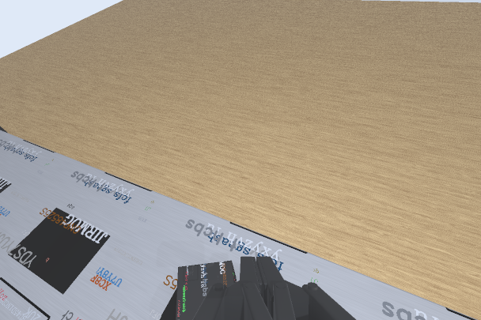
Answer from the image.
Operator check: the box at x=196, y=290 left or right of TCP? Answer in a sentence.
That's left.

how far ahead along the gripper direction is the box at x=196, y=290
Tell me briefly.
About 8.1 cm.

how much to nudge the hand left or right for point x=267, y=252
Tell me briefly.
3.9 cm to the right to line up with point x=267, y=252.

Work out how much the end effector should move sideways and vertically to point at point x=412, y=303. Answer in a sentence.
Jog 20.1 cm to the right and 10.0 cm down.

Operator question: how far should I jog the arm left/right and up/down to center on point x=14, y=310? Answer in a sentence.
Jog 30.8 cm to the left and 13.4 cm down.

